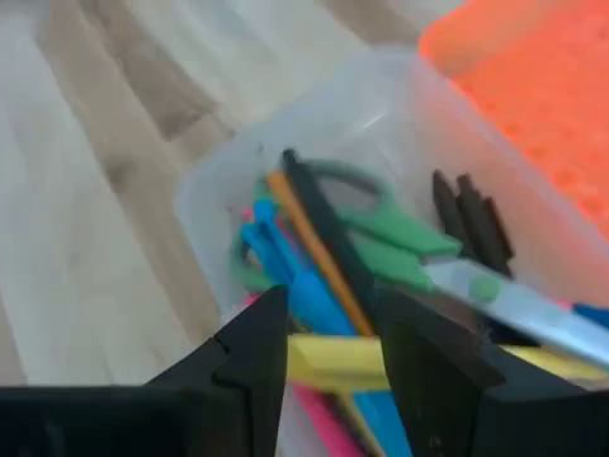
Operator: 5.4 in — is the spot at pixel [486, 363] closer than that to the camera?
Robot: yes
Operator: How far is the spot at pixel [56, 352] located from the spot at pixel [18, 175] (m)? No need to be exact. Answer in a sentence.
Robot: The direct distance between the spot at pixel [56, 352] and the spot at pixel [18, 175] works out to 0.13 m.
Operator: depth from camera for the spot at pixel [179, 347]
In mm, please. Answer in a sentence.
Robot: The distance between the lens and the spot at pixel [179, 347] is 201 mm.
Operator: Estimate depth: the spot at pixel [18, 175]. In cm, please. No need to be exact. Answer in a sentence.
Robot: Looking through the camera, the spot at pixel [18, 175] is about 27 cm away.
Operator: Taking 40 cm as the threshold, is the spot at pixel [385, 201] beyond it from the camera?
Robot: no
